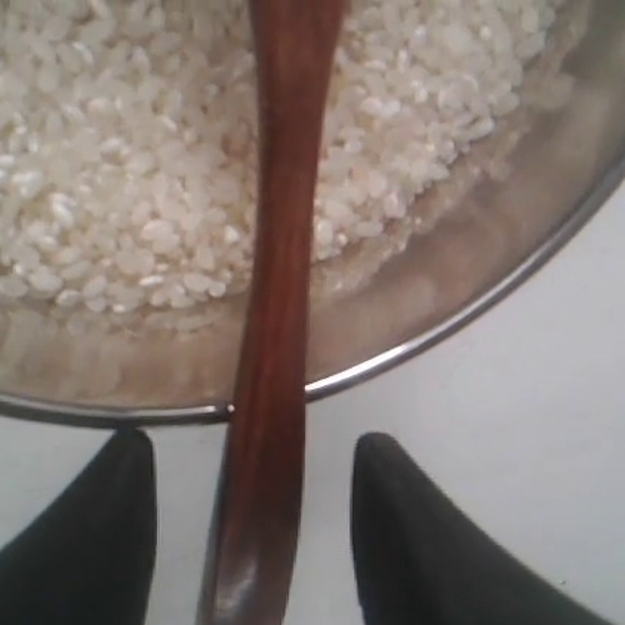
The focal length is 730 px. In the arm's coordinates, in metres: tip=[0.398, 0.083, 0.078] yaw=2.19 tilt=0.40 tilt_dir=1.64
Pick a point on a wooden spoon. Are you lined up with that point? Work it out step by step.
Wooden spoon: pixel (252, 547)
Going straight down, the gripper lands at: (265, 528)
Error right in the picture ~ -0.003 m
Error up in the picture ~ 0.002 m
Picture right, in the arm's axes = (cos(yaw), sin(yaw)) = (cos(2.19), sin(2.19)) = (-0.580, 0.814)
Picture up, in the arm's axes = (-sin(yaw), cos(yaw)) = (-0.814, -0.580)
Move = error right * picture right + error up * picture up = -0.003 * (-0.580, 0.814) + 0.002 * (-0.814, -0.580) = (0.000, -0.004) m
Goal = tip + move = (0.398, 0.083) + (0.000, -0.004) = (0.398, 0.079) m
Distance to move = sqrt(0.000**2 + (-0.004)**2) = 0.004 m
Lined up (within 0.02 m)? 0.004 < 0.02, so yes
